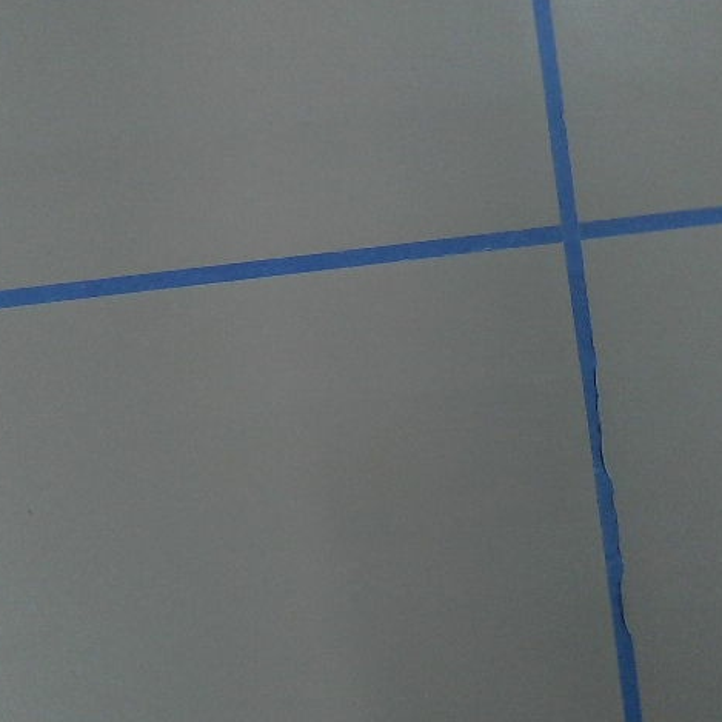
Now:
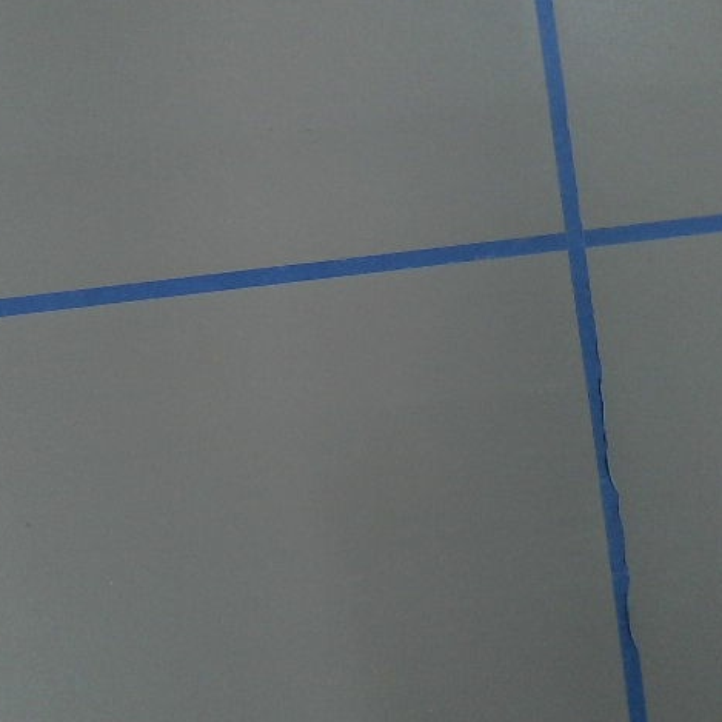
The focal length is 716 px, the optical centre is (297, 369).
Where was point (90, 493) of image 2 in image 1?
[91, 481]
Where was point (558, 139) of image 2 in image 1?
[554, 132]
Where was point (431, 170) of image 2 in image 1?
[429, 163]
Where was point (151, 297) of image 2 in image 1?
[152, 289]
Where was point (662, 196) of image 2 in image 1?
[658, 189]
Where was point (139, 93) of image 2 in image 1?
[140, 86]
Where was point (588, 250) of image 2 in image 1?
[584, 242]
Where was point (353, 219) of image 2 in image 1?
[351, 211]
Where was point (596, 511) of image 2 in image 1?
[591, 501]
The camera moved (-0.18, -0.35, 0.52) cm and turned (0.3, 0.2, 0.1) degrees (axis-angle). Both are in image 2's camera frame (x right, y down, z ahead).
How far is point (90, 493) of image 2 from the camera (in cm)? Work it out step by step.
Match in image 1: (91, 481)
Lens distortion: small
With the camera's turn undone = (91, 481) rotated by (-0.3, -0.2, -0.1) degrees = (88, 485)
Shift in y = 485 - 493 = -8 px, too small to triangulate
Depth by eye: about 39.7 cm
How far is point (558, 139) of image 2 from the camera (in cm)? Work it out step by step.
Match in image 1: (554, 132)
Lens distortion: small
With the camera's turn undone = (554, 132) rotated by (-0.3, -0.2, -0.1) degrees = (550, 136)
Shift in x = 550 - 558 = -8 px, too small to triangulate
Depth by eye: about 40.7 cm
